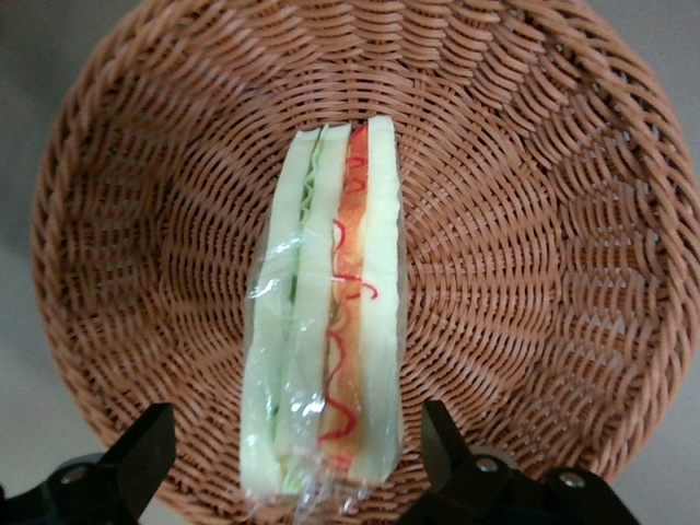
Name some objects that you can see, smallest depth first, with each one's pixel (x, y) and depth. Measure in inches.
- wrapped sandwich: [325, 319]; 5.6 in
- brown wicker basket: [550, 199]; 8.2 in

